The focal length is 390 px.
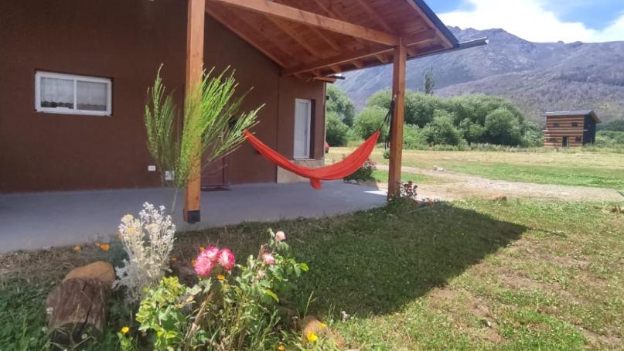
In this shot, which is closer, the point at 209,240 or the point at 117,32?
the point at 209,240

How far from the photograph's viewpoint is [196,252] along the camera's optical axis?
3106 millimetres

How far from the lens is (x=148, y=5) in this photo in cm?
576

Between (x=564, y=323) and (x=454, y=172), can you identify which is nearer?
(x=564, y=323)

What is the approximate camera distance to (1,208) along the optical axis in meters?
4.09

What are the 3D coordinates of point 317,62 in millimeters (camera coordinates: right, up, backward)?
(82, 1959, -6621)

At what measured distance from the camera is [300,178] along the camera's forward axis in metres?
8.04

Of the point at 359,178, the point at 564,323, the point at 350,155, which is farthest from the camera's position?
the point at 359,178

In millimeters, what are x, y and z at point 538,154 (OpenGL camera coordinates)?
(14276, 1394, -25603)

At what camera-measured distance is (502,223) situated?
5.14 m

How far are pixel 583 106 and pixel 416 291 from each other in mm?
67450

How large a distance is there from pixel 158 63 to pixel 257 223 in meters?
3.40

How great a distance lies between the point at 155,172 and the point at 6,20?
2779 millimetres

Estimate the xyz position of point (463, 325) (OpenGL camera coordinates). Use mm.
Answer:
(907, -899, -2449)

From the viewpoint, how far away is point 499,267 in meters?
3.54

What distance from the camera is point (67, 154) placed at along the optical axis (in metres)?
5.23

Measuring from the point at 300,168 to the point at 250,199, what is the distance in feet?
4.45

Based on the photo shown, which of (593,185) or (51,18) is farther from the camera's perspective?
(593,185)

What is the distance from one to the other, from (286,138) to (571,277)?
5.25 m

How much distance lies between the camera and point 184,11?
20.0 ft

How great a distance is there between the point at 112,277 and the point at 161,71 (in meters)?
4.66

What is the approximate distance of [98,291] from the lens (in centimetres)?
184

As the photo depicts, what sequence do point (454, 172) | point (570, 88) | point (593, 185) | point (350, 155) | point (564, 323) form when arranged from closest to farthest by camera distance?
point (564, 323) → point (350, 155) → point (593, 185) → point (454, 172) → point (570, 88)
